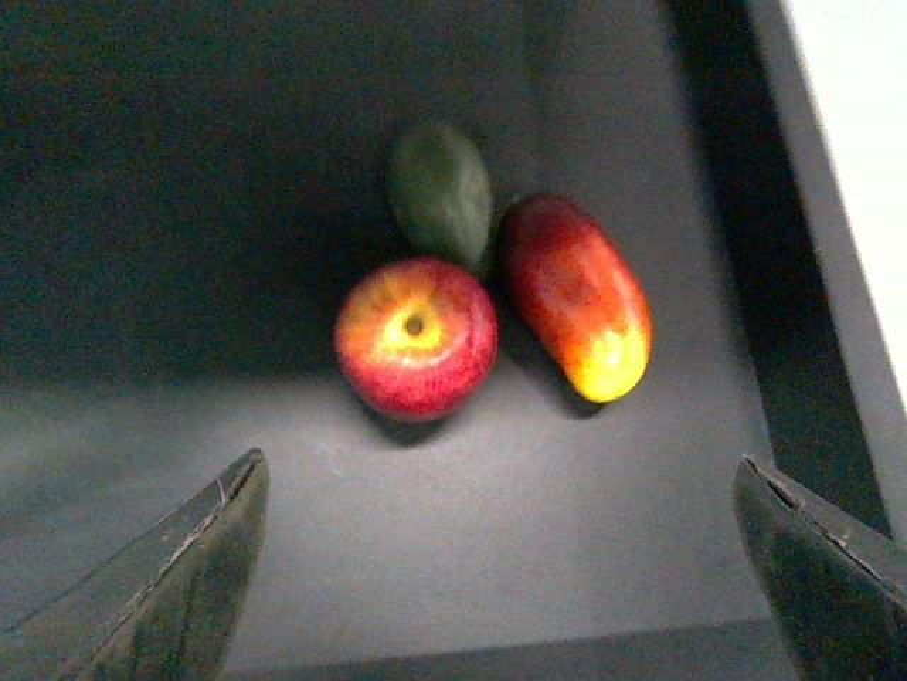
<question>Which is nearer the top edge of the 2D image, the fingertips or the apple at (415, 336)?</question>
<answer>the apple at (415, 336)</answer>
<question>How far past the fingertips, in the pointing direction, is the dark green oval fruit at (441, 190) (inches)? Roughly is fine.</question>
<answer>roughly 9 inches</answer>
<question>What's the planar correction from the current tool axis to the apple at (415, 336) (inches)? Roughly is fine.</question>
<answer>left 1 inch, down 2 inches</answer>
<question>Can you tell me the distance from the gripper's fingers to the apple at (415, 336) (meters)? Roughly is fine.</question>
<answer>roughly 0.16 meters</answer>
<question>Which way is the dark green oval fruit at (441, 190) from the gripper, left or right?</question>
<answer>left</answer>
